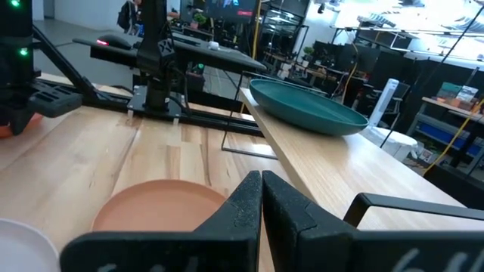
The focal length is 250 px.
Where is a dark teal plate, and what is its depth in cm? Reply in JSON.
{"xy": [284, 106], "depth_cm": 32.9}
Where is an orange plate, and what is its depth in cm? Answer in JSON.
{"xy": [165, 205], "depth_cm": 34.7}
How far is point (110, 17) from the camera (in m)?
4.50
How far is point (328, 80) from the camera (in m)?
4.39
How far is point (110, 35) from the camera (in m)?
0.99
